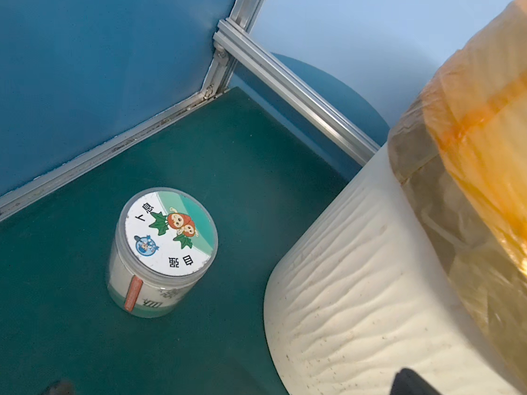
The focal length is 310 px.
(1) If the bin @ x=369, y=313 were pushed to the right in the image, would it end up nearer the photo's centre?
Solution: No.
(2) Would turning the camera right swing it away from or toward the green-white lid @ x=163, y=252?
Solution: Away from.
